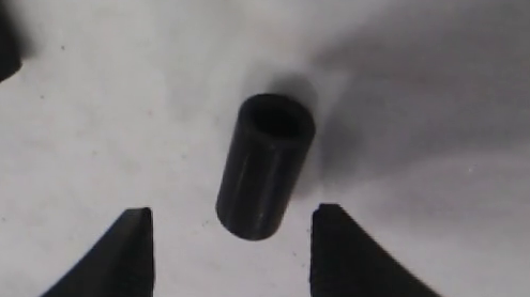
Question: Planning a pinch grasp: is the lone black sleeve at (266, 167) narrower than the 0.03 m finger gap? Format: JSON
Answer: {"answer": true}

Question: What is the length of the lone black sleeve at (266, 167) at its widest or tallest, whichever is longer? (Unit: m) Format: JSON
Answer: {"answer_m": 0.037}

